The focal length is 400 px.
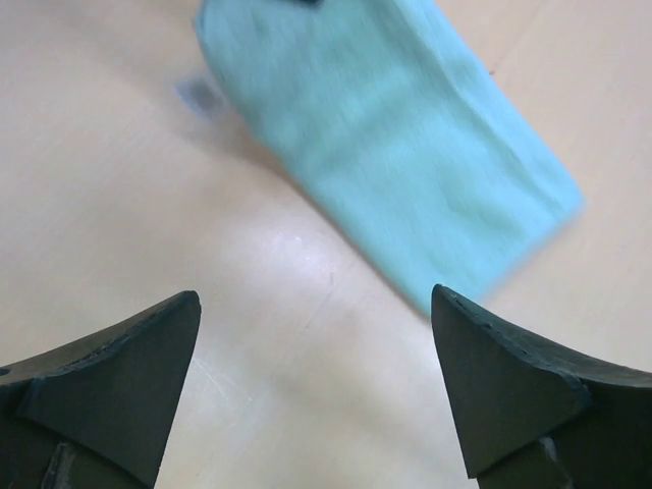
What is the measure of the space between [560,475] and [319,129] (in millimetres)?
216

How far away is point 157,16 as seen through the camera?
309 mm

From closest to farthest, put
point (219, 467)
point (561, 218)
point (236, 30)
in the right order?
1. point (236, 30)
2. point (219, 467)
3. point (561, 218)

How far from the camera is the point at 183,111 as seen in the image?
0.289m

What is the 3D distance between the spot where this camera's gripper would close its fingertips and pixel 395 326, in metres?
0.117

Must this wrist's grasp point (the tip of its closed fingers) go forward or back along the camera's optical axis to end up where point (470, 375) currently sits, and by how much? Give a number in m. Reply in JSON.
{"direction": "back", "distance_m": 0.040}

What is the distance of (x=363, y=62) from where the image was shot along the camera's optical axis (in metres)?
0.244

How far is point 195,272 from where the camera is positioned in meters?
0.262

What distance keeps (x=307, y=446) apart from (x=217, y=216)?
0.511ft

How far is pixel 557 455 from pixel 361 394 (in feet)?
0.604

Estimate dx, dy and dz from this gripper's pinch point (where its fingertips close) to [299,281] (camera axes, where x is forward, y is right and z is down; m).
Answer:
(0.111, -0.013, 0.003)

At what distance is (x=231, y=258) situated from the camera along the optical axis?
0.264 metres

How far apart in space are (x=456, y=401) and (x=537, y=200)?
7.70 inches

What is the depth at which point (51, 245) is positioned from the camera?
268 millimetres

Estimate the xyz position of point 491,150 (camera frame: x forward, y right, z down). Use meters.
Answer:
(0.269, 0.110, -0.065)

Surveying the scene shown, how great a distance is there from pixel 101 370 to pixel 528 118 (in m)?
0.298

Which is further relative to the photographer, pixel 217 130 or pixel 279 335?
pixel 217 130

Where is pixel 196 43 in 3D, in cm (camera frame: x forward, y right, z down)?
(30.2, -10.0, -15.5)

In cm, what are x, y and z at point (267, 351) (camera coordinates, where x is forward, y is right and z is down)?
(25.0, -3.8, 6.5)

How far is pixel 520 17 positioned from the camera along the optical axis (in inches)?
11.93

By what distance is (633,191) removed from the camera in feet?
0.884

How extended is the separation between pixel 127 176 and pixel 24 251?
0.083 meters

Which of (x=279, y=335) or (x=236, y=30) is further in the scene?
(x=279, y=335)

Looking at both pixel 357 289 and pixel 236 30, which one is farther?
pixel 357 289

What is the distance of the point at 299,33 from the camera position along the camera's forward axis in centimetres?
22.1

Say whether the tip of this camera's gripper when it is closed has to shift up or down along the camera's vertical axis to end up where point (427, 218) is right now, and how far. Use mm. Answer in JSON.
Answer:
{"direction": "up", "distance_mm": 38}

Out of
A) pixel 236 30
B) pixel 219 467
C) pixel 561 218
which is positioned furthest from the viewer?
pixel 561 218
